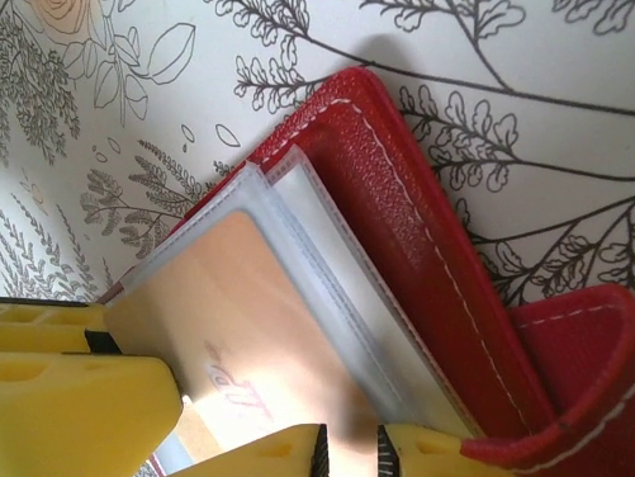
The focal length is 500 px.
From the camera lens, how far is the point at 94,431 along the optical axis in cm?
9.6

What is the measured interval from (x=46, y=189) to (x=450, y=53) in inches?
6.26

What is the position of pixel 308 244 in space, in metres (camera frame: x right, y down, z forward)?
(-0.001, 0.001, 0.084)

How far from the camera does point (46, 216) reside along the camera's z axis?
18.7 centimetres

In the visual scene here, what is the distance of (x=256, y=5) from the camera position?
8.2 cm

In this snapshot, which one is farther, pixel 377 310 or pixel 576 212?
pixel 377 310

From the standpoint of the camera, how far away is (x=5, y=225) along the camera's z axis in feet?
0.747

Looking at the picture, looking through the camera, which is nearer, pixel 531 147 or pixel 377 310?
pixel 531 147

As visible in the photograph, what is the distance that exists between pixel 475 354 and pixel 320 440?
2.9 centimetres

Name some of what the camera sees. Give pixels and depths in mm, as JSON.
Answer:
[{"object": "card holder", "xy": [385, 193], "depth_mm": 74}]

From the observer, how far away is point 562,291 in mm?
63

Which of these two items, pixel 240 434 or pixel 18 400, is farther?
pixel 240 434

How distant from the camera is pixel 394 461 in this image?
7.5 cm

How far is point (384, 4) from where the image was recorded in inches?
2.62

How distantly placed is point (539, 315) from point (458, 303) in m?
0.012

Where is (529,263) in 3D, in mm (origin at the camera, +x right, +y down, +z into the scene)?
(29, 3, 65)

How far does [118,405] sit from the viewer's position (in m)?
0.102
